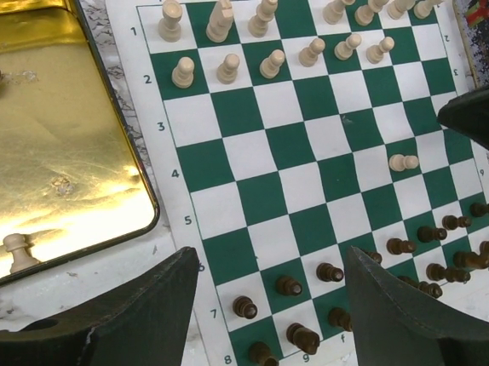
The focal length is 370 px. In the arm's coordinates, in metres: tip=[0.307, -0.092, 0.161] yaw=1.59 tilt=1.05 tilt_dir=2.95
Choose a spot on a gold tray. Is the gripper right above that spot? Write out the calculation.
Gold tray: pixel (25, 153)
Spot straight below the gripper: (210, 258)
Error right in the image: about -0.126 m
Error up in the image: about 0.068 m
Image right, in the arm's axes = (cos(yaw), sin(yaw)) = (cos(1.59), sin(1.59)) = (-0.019, 1.000)
Image up, in the arm's axes = (-sin(yaw), cos(yaw)) = (-1.000, -0.019)
Move = error right * image right + error up * image up = -0.126 * (-0.019, 1.000) + 0.068 * (-1.000, -0.019) = (-0.066, -0.127) m
Target = tip + move = (0.307, -0.092) + (-0.066, -0.127) = (0.241, -0.219) m
Length of the move = sqrt((-0.066)^2 + (-0.127)^2) = 0.143 m
Lined up (within 0.02 m)? 0.143 >= 0.02, so no
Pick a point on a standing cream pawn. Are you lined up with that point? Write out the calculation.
Standing cream pawn: pixel (19, 251)
Spot straight below the gripper: (210, 258)
Error right in the image: about -0.123 m
Error up in the image: about 0.003 m
Image right, in the arm's axes = (cos(yaw), sin(yaw)) = (cos(1.59), sin(1.59)) = (-0.019, 1.000)
Image up, in the arm's axes = (-sin(yaw), cos(yaw)) = (-1.000, -0.019)
Move = error right * image right + error up * image up = -0.123 * (-0.019, 1.000) + 0.003 * (-1.000, -0.019) = (-0.001, -0.123) m
Target = tip + move = (0.307, -0.092) + (-0.001, -0.123) = (0.306, -0.215) m
Length of the move = sqrt((-0.001)^2 + (-0.123)^2) = 0.123 m
Lined up (within 0.02 m)? 0.123 >= 0.02, so no
